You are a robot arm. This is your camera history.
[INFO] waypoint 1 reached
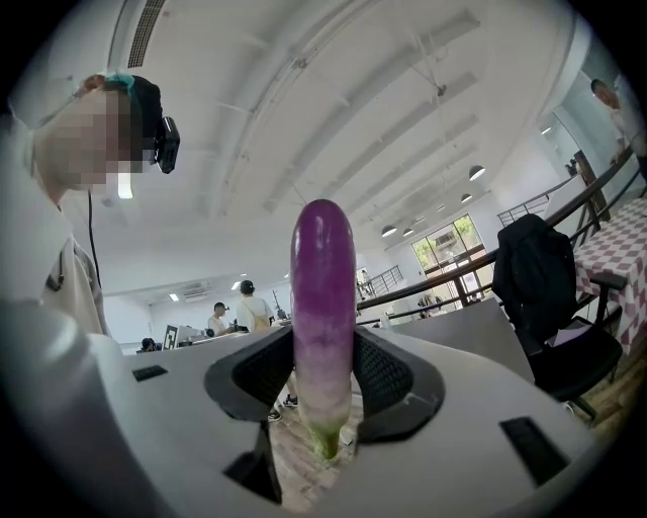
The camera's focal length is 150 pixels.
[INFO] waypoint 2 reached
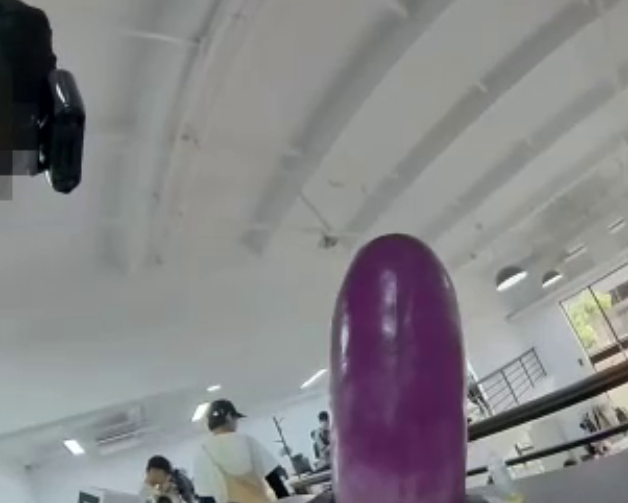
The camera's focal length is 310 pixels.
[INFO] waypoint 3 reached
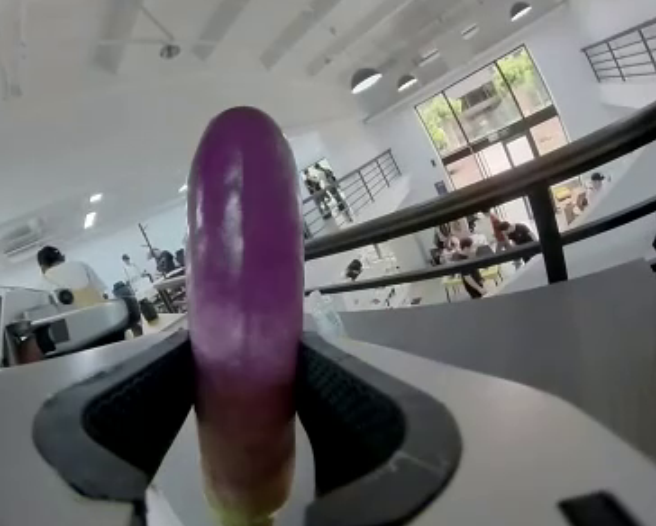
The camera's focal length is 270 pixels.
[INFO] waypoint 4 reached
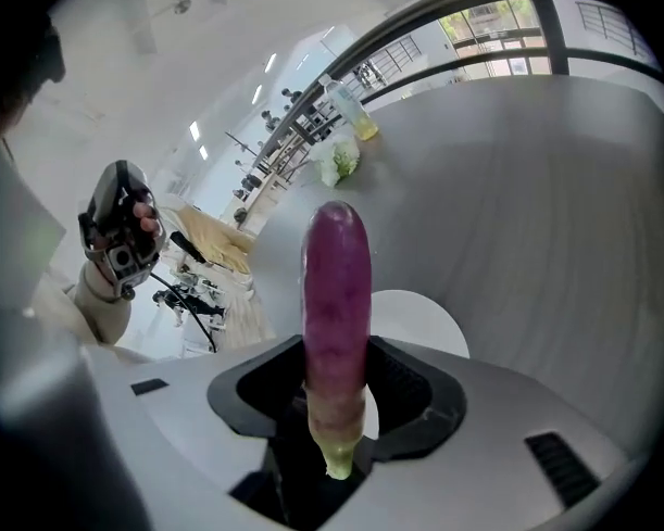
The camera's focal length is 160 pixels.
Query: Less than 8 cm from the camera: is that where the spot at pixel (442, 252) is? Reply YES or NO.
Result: NO
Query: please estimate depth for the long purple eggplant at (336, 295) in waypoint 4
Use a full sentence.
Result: The scene depth at the long purple eggplant at (336, 295) in waypoint 4 is 8 cm.
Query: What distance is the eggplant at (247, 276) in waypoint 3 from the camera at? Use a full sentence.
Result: The eggplant at (247, 276) in waypoint 3 lies at roughly 9 cm from the camera.
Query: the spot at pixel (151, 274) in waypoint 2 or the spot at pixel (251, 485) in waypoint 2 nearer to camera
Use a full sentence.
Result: Of the spot at pixel (151, 274) in waypoint 2 and the spot at pixel (251, 485) in waypoint 2, the lower depth value goes to the spot at pixel (251, 485) in waypoint 2.
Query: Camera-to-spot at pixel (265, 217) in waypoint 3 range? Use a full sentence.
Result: The distance from the camera to the spot at pixel (265, 217) in waypoint 3 comes out to 9 cm.
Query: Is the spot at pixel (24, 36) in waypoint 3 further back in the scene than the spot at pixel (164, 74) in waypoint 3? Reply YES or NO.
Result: NO
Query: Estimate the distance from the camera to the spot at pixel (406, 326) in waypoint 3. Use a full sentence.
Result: The distance from the camera to the spot at pixel (406, 326) in waypoint 3 is 86 cm.
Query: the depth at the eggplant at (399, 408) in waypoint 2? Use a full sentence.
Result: Along the camera's viewing axis, the eggplant at (399, 408) in waypoint 2 is 8 cm out.
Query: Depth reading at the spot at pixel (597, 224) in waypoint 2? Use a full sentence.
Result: The range from the camera to the spot at pixel (597, 224) in waypoint 2 is 515 cm.
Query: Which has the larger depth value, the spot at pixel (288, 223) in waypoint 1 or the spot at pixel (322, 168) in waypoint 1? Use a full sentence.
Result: For the spot at pixel (288, 223) in waypoint 1 versus the spot at pixel (322, 168) in waypoint 1, the deeper object is the spot at pixel (288, 223) in waypoint 1.
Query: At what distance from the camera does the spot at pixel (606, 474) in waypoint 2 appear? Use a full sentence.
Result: The spot at pixel (606, 474) in waypoint 2 has a depth from the camera of 53 cm.
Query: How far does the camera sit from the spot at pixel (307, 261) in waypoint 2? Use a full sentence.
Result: The z-distance from the camera to the spot at pixel (307, 261) in waypoint 2 is 451 cm.
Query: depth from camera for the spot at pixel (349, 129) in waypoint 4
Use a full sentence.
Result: The estimated depth of the spot at pixel (349, 129) in waypoint 4 from the camera is 59 cm.
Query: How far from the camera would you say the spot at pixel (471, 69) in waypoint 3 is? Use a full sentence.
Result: The spot at pixel (471, 69) in waypoint 3 lies at roughly 549 cm from the camera.
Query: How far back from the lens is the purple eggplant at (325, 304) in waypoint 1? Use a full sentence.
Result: The purple eggplant at (325, 304) in waypoint 1 has a depth from the camera of 9 cm.
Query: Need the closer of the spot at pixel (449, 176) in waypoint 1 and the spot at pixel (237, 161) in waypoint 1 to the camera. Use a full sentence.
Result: Looking at the spot at pixel (449, 176) in waypoint 1 and the spot at pixel (237, 161) in waypoint 1, the camera sits closer to the spot at pixel (237, 161) in waypoint 1.
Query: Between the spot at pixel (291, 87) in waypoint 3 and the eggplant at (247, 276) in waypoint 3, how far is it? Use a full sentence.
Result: The 3D distance between the eggplant at (247, 276) in waypoint 3 and the spot at pixel (291, 87) in waypoint 3 comes to 569 cm.
